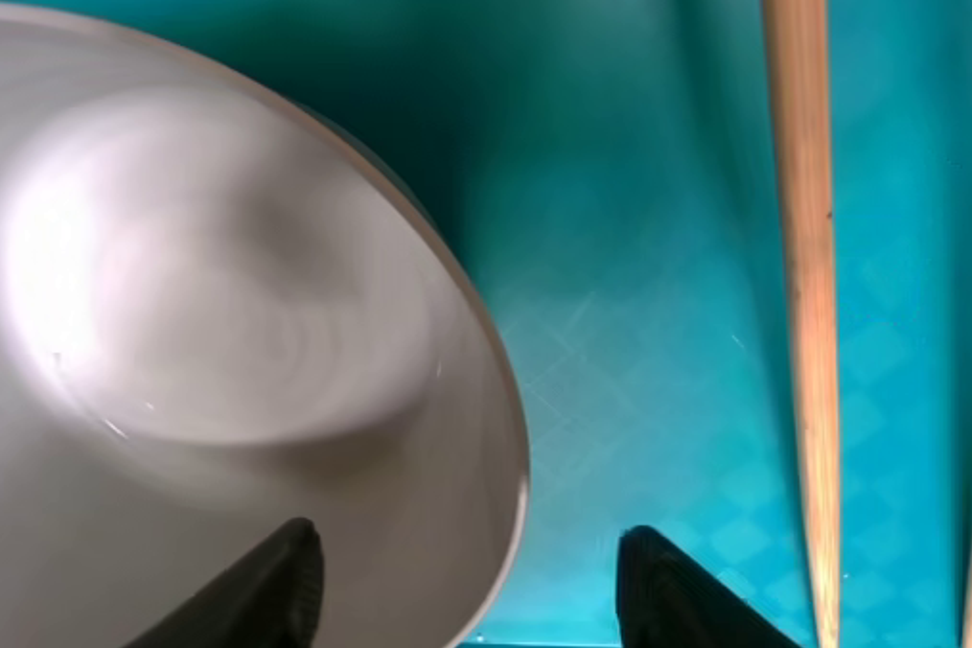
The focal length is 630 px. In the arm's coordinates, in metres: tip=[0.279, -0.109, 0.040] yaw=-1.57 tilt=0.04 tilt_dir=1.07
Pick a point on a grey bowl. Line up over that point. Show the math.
Grey bowl: pixel (146, 330)
Spot straight below the gripper: (471, 507)
Gap right in the picture ≈ -0.069 m
Gap up in the picture ≈ 0.016 m
Picture right, in the arm's axes = (cos(yaw), sin(yaw)) = (cos(-1.57), sin(-1.57)) = (0.001, -1.000)
Picture up, in the arm's axes = (-sin(yaw), cos(yaw)) = (1.000, 0.001)
Move = gap right × picture right + gap up × picture up = -0.069 × (0.001, -1.000) + 0.016 × (1.000, 0.001) = (0.016, 0.069) m
Target = tip + move = (0.279, -0.109) + (0.016, 0.069) = (0.295, -0.040) m
Distance to move = √(0.016² + 0.069²) = 0.071 m
Already lined up (within 0.02 m)? 0.071 ≥ 0.02, so no
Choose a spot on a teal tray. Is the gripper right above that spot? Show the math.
Teal tray: pixel (627, 273)
Spot straight below the gripper: (471, 507)
Gap right in the picture ≈ 0.029 m
Gap up in the picture ≈ 0.030 m
Picture right, in the arm's axes = (cos(yaw), sin(yaw)) = (cos(-1.57), sin(-1.57)) = (0.001, -1.000)
Picture up, in the arm's axes = (-sin(yaw), cos(yaw)) = (1.000, 0.001)
Move = gap right × picture right + gap up × picture up = 0.029 × (0.001, -1.000) + 0.030 × (1.000, 0.001) = (0.030, -0.029) m
Target = tip + move = (0.279, -0.109) + (0.030, -0.029) = (0.309, -0.138) m
Distance to move = √(0.030² + (-0.029)²) = 0.042 m
Lined up (within 0.02 m)? 0.042 ≥ 0.02, so no
